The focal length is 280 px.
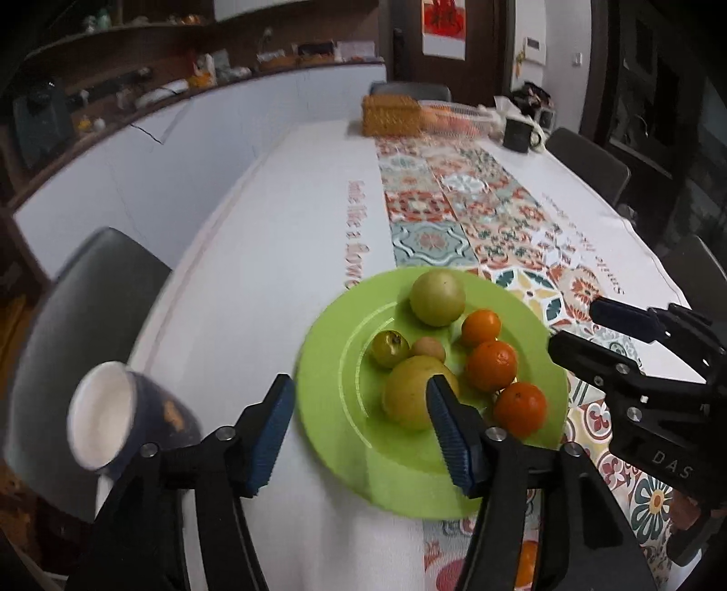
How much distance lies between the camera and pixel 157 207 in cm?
77.4

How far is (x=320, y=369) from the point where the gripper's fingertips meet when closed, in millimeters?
83

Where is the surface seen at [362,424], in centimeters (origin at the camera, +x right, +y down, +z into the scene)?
(0.2, 8.2, 18.8)

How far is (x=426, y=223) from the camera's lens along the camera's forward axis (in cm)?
35.9

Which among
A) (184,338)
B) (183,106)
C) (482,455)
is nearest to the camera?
(482,455)

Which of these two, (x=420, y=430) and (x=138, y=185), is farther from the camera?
(x=138, y=185)

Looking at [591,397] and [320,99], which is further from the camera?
[320,99]

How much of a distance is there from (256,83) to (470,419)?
1.949 meters

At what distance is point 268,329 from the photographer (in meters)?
0.257

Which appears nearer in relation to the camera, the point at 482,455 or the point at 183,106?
the point at 482,455

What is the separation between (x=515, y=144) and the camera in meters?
0.609

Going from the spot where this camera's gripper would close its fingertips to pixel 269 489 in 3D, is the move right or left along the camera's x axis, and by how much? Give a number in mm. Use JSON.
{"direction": "left", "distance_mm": 66}

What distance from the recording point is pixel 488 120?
617 mm

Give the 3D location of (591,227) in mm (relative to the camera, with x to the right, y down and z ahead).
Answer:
(436, -155, 375)

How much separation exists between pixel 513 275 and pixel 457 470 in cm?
28.1

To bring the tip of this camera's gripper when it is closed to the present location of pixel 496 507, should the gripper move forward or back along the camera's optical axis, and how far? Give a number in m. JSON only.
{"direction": "back", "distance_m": 0.084}

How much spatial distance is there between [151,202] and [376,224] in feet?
2.917

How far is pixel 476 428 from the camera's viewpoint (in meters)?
0.078

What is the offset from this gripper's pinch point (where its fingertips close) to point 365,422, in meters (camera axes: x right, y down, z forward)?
(0.004, 0.047, 0.059)

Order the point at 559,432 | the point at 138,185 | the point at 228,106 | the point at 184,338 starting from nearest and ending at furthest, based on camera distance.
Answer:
1. the point at 559,432
2. the point at 184,338
3. the point at 138,185
4. the point at 228,106

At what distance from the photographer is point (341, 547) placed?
0.136 meters

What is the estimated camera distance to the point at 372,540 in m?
0.139

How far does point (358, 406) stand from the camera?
0.650ft

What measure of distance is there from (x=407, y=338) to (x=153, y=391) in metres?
0.204

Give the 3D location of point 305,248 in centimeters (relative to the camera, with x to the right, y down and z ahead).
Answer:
(-6.8, -7.4, 33.4)

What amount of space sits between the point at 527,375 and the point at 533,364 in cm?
1.2

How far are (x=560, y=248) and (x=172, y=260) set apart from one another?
117.6 centimetres
